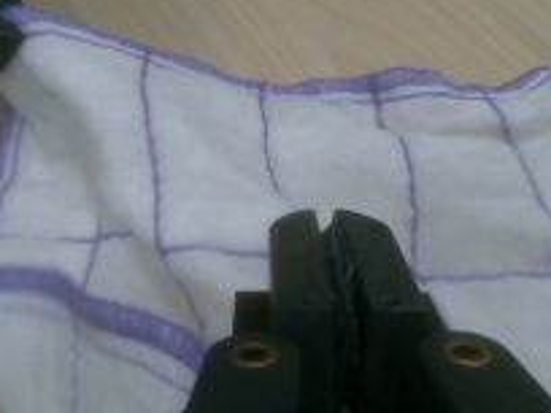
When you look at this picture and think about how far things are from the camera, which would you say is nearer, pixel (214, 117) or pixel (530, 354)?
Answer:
pixel (530, 354)
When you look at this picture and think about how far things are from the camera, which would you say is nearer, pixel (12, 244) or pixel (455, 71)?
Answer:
pixel (12, 244)
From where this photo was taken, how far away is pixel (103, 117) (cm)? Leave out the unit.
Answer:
18.6
